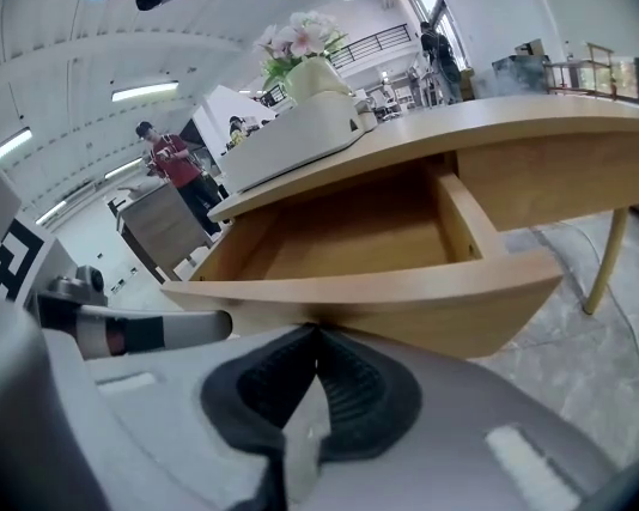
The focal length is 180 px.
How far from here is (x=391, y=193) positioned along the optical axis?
26.7 centimetres

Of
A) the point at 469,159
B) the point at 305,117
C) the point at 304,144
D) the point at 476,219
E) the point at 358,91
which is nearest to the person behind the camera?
the point at 476,219

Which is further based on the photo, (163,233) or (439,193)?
(163,233)

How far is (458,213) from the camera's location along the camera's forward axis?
0.10 m

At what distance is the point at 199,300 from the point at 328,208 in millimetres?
255

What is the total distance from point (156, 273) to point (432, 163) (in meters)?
2.29

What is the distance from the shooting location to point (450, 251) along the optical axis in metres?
0.15

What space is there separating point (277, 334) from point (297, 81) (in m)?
0.35

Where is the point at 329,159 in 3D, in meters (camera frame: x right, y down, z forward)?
(0.012, -0.115, 0.198)

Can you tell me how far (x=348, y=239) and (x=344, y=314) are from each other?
0.15m

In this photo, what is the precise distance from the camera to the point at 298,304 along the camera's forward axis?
4.19 inches

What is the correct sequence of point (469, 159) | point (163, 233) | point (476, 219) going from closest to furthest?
point (476, 219), point (469, 159), point (163, 233)

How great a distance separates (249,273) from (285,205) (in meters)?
0.21

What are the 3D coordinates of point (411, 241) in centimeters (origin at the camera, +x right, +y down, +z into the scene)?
(10.2, -1.4, 18.7)

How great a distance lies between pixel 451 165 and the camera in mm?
141

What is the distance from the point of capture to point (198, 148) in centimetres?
414.8

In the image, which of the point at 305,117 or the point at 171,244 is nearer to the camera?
the point at 305,117

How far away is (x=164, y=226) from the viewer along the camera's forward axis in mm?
1070

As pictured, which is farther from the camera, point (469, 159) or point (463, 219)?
point (469, 159)

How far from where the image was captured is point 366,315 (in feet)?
0.30

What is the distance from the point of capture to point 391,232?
0.688ft

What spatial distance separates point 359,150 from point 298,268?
16.7 cm

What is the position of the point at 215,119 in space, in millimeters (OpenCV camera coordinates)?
(-2472, -3163, 3183)
